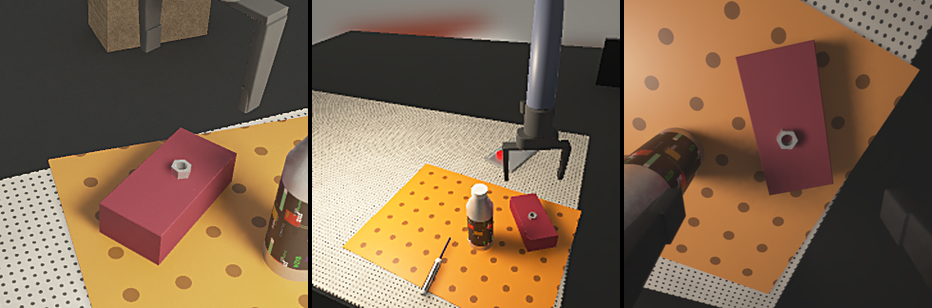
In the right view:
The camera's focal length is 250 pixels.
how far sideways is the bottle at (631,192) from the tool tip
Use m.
0.094 m to the left.
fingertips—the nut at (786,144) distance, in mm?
About 107 mm.
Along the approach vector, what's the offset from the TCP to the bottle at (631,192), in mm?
About 33 mm.
